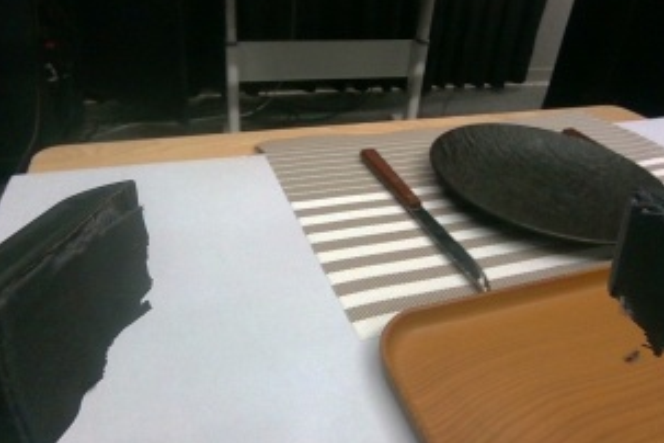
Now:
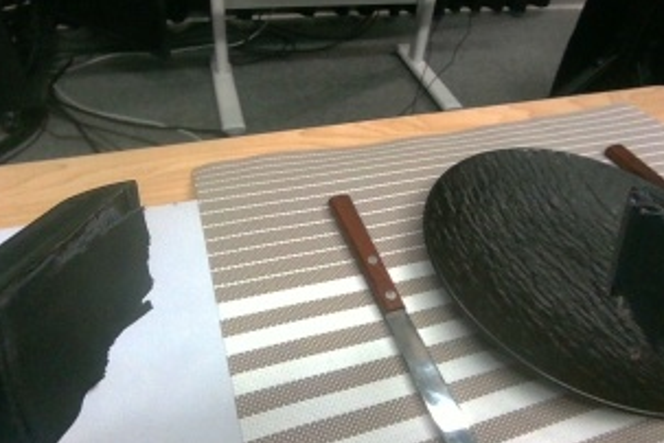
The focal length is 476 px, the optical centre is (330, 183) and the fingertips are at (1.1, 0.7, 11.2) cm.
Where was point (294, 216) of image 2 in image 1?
[335, 162]
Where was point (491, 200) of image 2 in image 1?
[477, 152]
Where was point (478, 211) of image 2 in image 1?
[468, 157]
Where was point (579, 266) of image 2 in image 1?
[543, 187]
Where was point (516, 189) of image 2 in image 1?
[494, 147]
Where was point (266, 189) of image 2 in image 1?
[312, 149]
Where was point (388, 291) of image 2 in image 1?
[409, 194]
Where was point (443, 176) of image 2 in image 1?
[441, 136]
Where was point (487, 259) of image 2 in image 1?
[478, 179]
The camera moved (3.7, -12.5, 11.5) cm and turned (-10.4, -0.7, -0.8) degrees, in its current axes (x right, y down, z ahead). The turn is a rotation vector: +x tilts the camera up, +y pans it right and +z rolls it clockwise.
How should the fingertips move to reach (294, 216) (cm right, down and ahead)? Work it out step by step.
In image 1: (335, 162)
Lens distortion: small
Without the rotation = (335, 162) rotated by (10.4, 0.7, 0.8) degrees = (342, 74)
Disparity in y = 74 - 216 = -142 px
Pixels from centre = 74 - 183 = -109 px
Depth = (focal length * move down - pixels from centre * move ahead) / disparity = (476 * (-12.5) - (-109) * 11.5) / (-142) = (-5950 - (-1253.5)) / (-142) = -4696.5 / (-142) = 33.1 cm
Right of the camera = (x - centre x) * depth / focal length = (294 - 330) * 33.1 / 476 = -2.5 cm
Down from the camera = (y - centre y) * depth / focal length = (216 - 183) * 33.1 / 476 = 2.3 cm
From the fingertips = (right, down, depth) - fingertips = (-2.5, 2.3, 33.1) - (1.1, 0.7, 11.2) = (-3.6, 1.6, 21.9) cm
Is that point where the fingertips would close? no
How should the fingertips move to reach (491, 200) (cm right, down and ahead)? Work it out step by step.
In image 1: (477, 152)
Lens distortion: small
Without the rotation = (477, 152) rotated by (10.4, 0.7, 0.8) degrees = (489, 65)
Disparity in y = 65 - 200 = -135 px
Pixels from centre = 65 - 183 = -118 px
Depth = (focal length * move down - pixels from centre * move ahead) / disparity = (476 * (-12.5) - (-118) * 11.5) / (-135) = (-5950 - (-1357)) / (-135) = -4593 / (-135) = 34.0 cm
Right of the camera = (x - centre x) * depth / focal length = (491 - 330) * 34.0 / 476 = 11.5 cm
Down from the camera = (y - centre y) * depth / focal length = (200 - 183) * 34.0 / 476 = 1.2 cm
From the fingertips = (right, down, depth) - fingertips = (11.5, 1.2, 34.0) - (1.1, 0.7, 11.2) = (10.4, 0.5, 22.8) cm
Is that point where the fingertips would close? no
